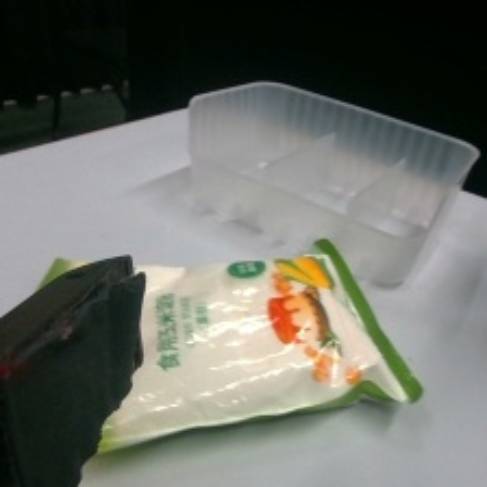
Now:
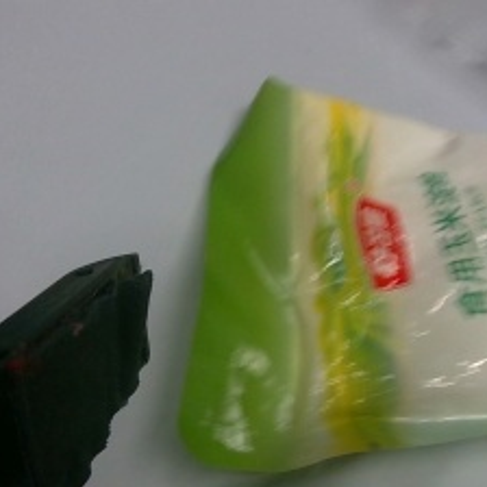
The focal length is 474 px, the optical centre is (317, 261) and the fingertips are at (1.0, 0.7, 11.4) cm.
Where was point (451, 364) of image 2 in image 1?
[148, 398]
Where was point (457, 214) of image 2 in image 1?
[170, 314]
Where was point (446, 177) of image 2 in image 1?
[170, 295]
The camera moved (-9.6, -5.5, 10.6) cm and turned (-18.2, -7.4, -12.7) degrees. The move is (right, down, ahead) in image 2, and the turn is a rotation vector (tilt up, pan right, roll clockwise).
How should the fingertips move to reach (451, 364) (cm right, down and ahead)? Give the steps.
Same point in image 1: (148, 398)
Lens distortion: small
With the camera's turn undone = (148, 398) rotated by (18.2, 7.4, 12.7) degrees = (210, 212)
Shift in x = 210 - 451 = -241 px
Pixels from centre = 210 - 317 = -107 px
Depth = (focal length * move right - pixels from centre * move ahead) / shift = (474 * (-9.6) - (-107) * 10.6) / (-241) = (-4550.4 - (-1134.2)) / (-241) = -3416.2 / (-241) = 14.2 cm
Right of the camera = (x - centre x) * depth / focal length = (451 - 317) * 14.2 / 474 = 4.0 cm
Down from the camera = (y - centre y) * depth / focal length = (364 - 261) * 14.2 / 474 = 3.1 cm
From the fingertips = (right, down, depth) - fingertips = (4.0, 3.1, 14.2) - (1.0, 0.7, 11.4) = (3.0, 2.4, 2.8) cm
If I closed now, would that point be between the fingertips? no
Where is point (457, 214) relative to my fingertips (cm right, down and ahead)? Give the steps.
Same point in image 1: (170, 314)
Lens distortion: small
With the camera's turn undone = (170, 314) rotated by (18.2, 7.4, 12.7) degrees = (241, 136)
Shift in x = 241 - 457 = -216 px
Pixels from centre = 241 - 317 = -76 px
Depth = (focal length * move right - pixels from centre * move ahead) / shift = (474 * (-9.6) - (-76) * 10.6) / (-216) = (-4550.4 - (-805.6)) / (-216) = -3744.8 / (-216) = 17.3 cm
Right of the camera = (x - centre x) * depth / focal length = (457 - 317) * 17.3 / 474 = 5.1 cm
Down from the camera = (y - centre y) * depth / focal length = (214 - 261) * 17.3 / 474 = -1.7 cm
From the fingertips = (right, down, depth) - fingertips = (5.1, -1.7, 17.3) - (1.0, 0.7, 11.4) = (4.1, -2.4, 5.9) cm
If I closed now, would that point be between the fingertips? no
